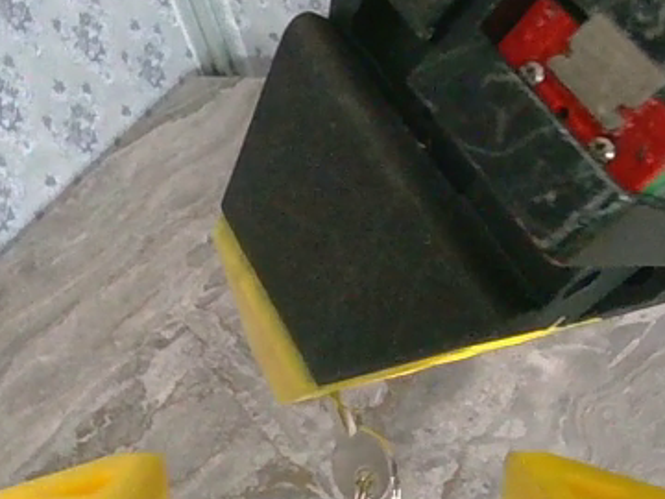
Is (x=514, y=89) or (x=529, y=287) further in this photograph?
(x=529, y=287)

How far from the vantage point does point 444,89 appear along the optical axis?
7.2 centimetres

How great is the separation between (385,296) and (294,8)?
704 mm

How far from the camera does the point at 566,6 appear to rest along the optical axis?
0.220 ft

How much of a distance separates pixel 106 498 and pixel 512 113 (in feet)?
0.188

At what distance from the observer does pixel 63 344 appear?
51.0 centimetres

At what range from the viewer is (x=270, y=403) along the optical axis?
427 mm

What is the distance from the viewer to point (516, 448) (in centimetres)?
36.7

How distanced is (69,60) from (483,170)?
2.198 feet

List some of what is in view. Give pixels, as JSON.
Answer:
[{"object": "key", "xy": [361, 474]}]

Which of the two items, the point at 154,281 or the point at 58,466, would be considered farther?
the point at 154,281

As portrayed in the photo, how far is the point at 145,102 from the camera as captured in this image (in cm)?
75.3

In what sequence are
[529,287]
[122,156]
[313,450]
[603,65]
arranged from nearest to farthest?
1. [603,65]
2. [529,287]
3. [313,450]
4. [122,156]

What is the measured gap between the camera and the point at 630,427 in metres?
0.361

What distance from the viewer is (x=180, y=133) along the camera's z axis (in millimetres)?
699

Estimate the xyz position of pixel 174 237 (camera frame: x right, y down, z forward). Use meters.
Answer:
(-0.125, -0.010, 0.574)

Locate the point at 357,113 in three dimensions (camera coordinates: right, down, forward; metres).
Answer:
(0.004, -0.020, 0.104)

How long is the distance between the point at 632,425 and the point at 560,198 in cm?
33.4
